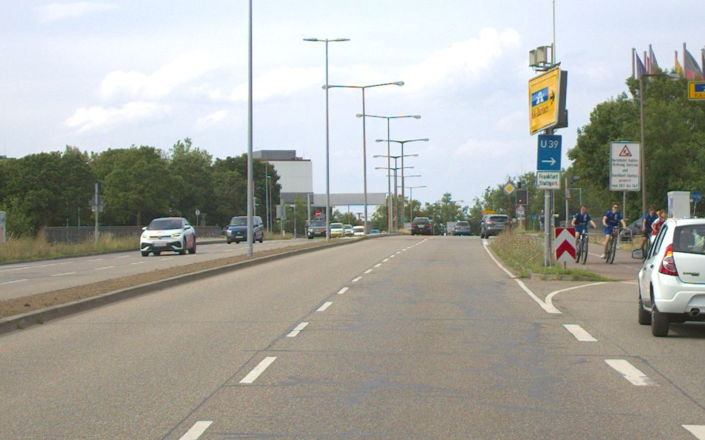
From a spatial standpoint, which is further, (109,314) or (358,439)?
(109,314)

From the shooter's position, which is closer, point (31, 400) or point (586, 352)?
point (31, 400)

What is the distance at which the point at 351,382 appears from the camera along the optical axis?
16864 millimetres

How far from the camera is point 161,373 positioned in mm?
17877

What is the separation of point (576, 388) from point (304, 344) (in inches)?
234

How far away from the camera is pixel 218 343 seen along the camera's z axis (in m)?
22.0

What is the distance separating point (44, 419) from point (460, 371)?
5550 millimetres

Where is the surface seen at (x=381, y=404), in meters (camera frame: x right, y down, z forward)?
(0.24, 1.51, 15.07)

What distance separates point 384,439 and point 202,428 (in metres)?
1.44

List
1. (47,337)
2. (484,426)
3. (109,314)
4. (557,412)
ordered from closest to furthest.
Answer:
(484,426)
(557,412)
(47,337)
(109,314)

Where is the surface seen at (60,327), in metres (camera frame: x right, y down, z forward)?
(-3.95, 1.45, 25.00)

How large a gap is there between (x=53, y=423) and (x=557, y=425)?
3.70m

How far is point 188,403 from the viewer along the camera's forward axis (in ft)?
49.3

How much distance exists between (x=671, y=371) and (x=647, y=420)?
4.68 metres

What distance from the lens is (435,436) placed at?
12749 mm

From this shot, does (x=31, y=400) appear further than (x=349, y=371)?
No

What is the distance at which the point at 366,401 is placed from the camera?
602 inches

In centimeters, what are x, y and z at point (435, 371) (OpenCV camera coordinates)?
(83, 150, 1826)

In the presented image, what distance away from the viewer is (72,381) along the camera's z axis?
1702 centimetres

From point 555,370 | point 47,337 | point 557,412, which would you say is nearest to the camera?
point 557,412

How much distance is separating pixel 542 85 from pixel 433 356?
1043 inches

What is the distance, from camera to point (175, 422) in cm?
1367

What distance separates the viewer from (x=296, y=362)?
63.8 feet
